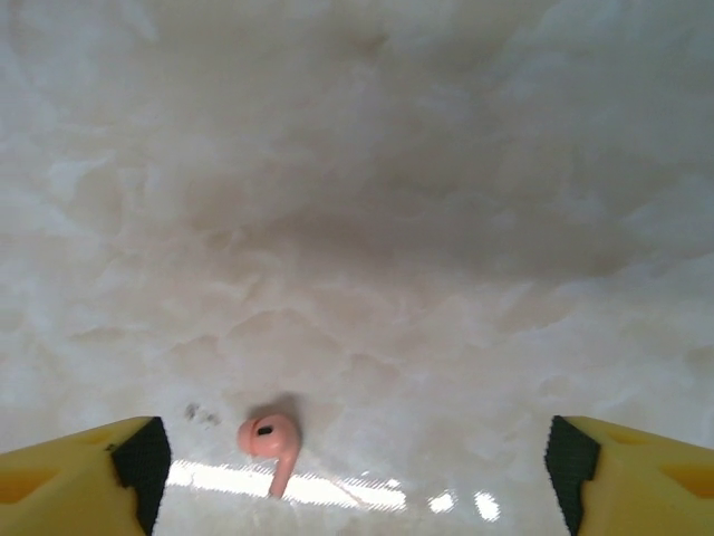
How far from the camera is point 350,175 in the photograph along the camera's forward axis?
0.162m

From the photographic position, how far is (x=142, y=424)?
8.4 cm

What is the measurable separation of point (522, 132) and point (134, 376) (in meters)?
0.174

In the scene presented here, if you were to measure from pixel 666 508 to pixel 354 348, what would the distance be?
0.378 ft

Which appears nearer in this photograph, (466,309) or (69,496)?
(69,496)

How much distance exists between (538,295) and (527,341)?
18 mm

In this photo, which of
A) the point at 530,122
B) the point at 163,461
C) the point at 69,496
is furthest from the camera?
the point at 530,122

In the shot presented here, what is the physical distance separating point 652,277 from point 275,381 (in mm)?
146

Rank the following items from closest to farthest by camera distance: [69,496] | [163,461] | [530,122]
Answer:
[69,496]
[163,461]
[530,122]

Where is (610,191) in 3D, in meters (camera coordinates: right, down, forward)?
(0.093, -0.030, 0.159)

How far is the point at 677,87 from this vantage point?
0.156 m

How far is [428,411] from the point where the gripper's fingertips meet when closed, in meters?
0.079

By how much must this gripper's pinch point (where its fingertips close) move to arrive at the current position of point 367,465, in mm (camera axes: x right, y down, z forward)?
(3, 39, 75)

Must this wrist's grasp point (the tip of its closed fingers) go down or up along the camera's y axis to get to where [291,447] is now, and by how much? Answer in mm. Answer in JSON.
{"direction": "down", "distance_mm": 28}

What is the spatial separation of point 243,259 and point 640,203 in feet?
0.486

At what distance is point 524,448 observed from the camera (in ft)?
0.543

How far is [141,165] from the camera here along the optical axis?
0.542 ft

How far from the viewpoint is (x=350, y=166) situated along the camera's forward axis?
6.39 inches

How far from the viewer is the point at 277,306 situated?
16.6 cm

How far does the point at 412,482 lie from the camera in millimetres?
168

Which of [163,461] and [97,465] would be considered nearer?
[97,465]

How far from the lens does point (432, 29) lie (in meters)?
0.158

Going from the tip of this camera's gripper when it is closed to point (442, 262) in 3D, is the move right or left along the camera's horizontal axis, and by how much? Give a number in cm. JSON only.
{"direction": "right", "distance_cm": 3.1}

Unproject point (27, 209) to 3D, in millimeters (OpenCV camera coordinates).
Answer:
(-128, -24, 168)

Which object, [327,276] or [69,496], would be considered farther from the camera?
[327,276]

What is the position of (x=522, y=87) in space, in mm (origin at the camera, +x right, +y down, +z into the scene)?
(60, -67, 158)

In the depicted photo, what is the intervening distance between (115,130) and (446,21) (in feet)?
0.426
